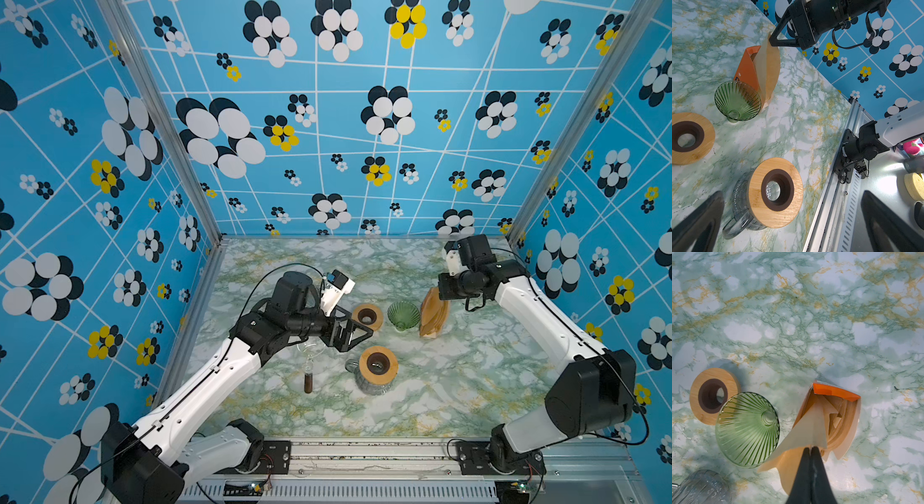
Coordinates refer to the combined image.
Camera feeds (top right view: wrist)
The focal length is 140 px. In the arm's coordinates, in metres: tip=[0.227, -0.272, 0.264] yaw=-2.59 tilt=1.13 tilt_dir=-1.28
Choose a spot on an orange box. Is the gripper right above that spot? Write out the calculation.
Orange box: pixel (747, 67)
Spot straight below the gripper: (728, 212)
Error right in the image: about -0.034 m (measured parallel to the ground, though from here the point appears right of the landing spot)
Error up in the image: about 0.278 m
Image right, in the arm's axes = (cos(yaw), sin(yaw)) = (cos(-2.59), sin(-2.59)) = (-0.852, -0.524)
Image up, in the arm's axes = (-sin(yaw), cos(yaw)) = (0.524, -0.852)
Move = error right * image right + error up * image up = -0.034 * (-0.852, -0.524) + 0.278 * (0.524, -0.852) = (0.175, -0.219) m
New position = tip + move = (0.227, -0.272) + (0.175, -0.219) = (0.402, -0.491) m
Distance to move = sqrt(0.175^2 + (-0.219)^2) = 0.280 m
Lined up (within 0.02 m)? 0.280 >= 0.02, so no
